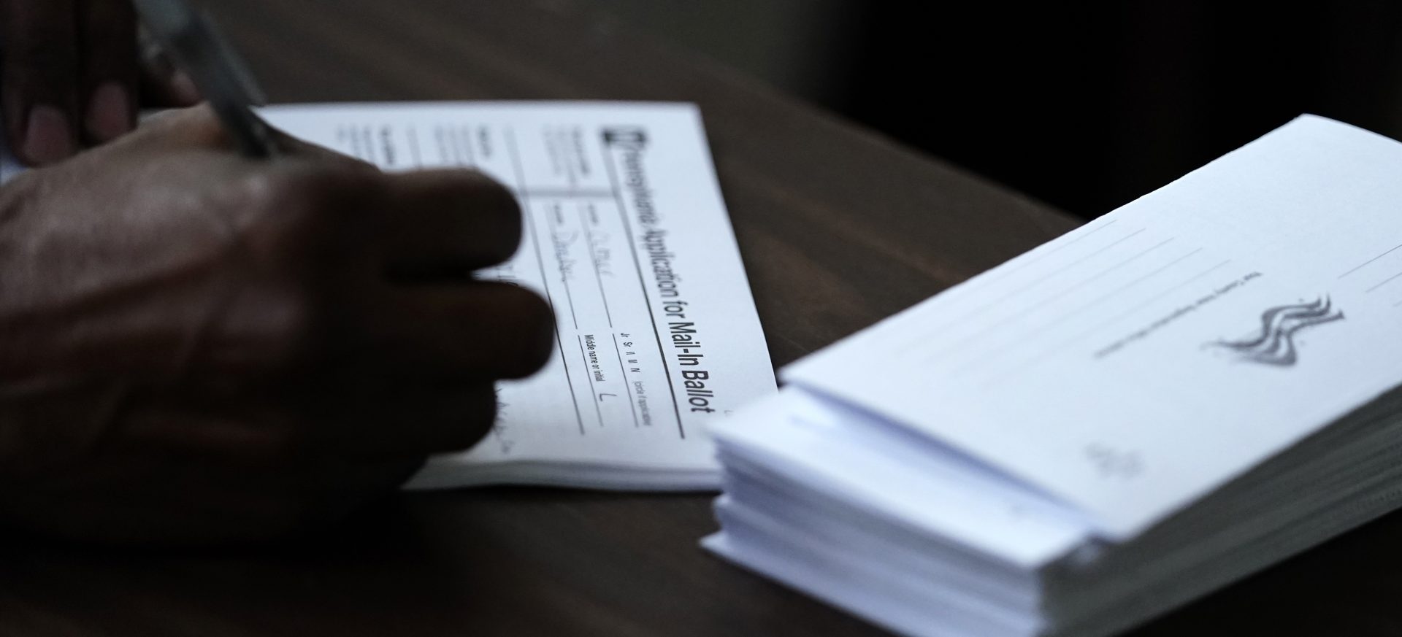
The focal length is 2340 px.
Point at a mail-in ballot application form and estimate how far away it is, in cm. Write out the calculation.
Location: (595, 279)
Endpoints: (481, 103), (717, 484)
Apparent size = sqrt((717 - 481)**2 + (484 - 103)**2) = 448 px
Physical size ~ 15.5 cm
Distance from the camera = focal length * physical size / apparent size = 2340 * 15.5 / 448 = 81.0 cm
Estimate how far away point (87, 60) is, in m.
0.887
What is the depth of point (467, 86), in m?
0.981
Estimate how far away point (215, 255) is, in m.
0.619
